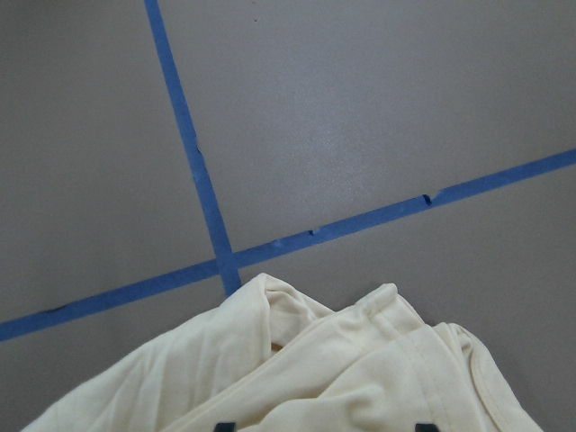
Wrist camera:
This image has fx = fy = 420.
Estimate how far from the lens pixel column 424, row 232 is. (in mm) Digits only.
Answer: 247
How much farther away does pixel column 455, row 180 sit than pixel column 74, row 383? (in mm) Digits only.
Answer: 51
Find the distance between pixel column 455, row 180 and pixel column 74, row 383. (in mm) Digits only.
Answer: 245
